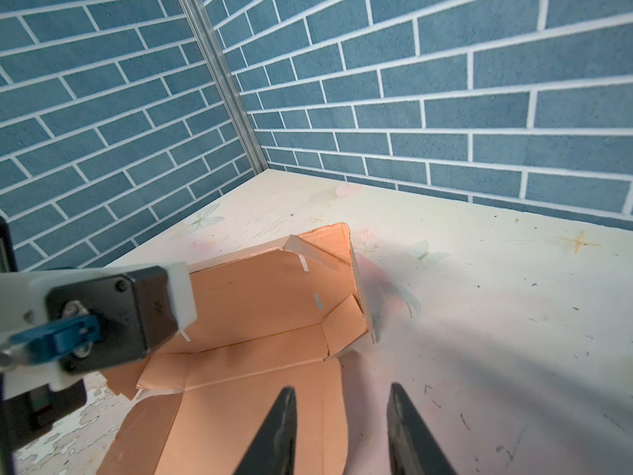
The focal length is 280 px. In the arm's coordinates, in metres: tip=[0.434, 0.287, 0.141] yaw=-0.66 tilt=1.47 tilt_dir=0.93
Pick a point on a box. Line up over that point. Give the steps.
Box: at (261, 297)
Spot straight below the gripper: below the picture
Error right in the picture ≈ -0.086 m
Error up in the picture ≈ 0.138 m
Picture right, in the arm's axes = (cos(yaw), sin(yaw)) = (cos(-0.66), sin(-0.66)) = (0.790, -0.613)
Picture up, in the arm's axes = (-sin(yaw), cos(yaw)) = (0.613, 0.790)
Move = error right × picture right + error up × picture up = -0.086 × (0.790, -0.613) + 0.138 × (0.613, 0.790) = (0.017, 0.162) m
New position = tip + move = (0.434, 0.287) + (0.017, 0.162) = (0.451, 0.449) m
Length of the move = √(0.017² + 0.162²) = 0.163 m
Lined up before the move (within 0.02 m)? 0.163 ≥ 0.02, so no
